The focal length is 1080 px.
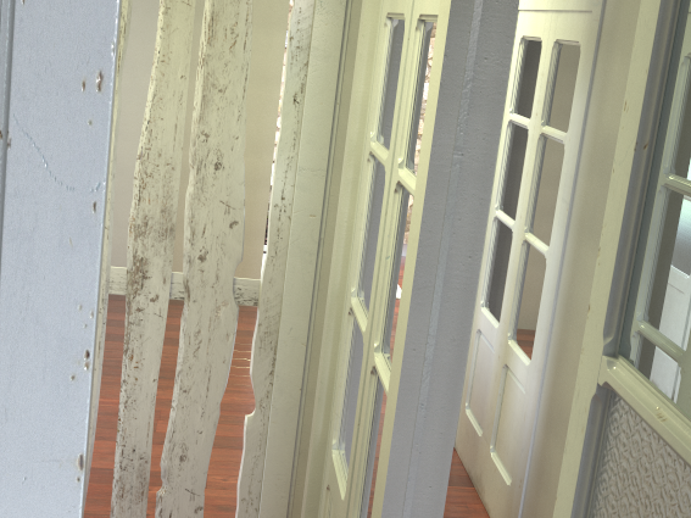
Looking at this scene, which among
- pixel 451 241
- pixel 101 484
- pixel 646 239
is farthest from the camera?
pixel 101 484

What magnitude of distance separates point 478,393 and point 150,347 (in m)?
1.82

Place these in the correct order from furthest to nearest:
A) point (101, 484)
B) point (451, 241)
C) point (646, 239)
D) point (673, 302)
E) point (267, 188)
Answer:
1. point (267, 188)
2. point (101, 484)
3. point (451, 241)
4. point (646, 239)
5. point (673, 302)

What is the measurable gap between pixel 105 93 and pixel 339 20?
112 inches

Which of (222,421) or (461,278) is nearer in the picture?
(461,278)

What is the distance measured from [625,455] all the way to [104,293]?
8.72 feet

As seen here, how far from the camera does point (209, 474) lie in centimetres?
461

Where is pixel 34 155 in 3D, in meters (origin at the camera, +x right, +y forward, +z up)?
(-0.18, 0.64, 0.06)

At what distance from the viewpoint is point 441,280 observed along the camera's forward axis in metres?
1.93

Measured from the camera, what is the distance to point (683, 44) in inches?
43.3

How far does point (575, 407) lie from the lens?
1.27 metres

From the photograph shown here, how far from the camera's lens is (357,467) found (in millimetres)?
2612

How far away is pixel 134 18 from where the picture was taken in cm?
678

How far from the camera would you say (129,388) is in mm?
3655

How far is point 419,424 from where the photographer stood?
1988 millimetres

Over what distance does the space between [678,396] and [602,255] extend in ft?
0.78

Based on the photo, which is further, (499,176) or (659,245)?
(499,176)

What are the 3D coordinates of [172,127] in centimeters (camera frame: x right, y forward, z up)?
(-55, 347, 42)

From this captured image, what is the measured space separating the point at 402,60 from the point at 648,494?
1.60 meters

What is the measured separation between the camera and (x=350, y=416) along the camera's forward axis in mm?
3255

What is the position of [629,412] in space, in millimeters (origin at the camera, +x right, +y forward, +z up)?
(306, 1153, -166)

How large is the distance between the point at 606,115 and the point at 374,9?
0.99 m

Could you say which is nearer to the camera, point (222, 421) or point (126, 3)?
point (126, 3)
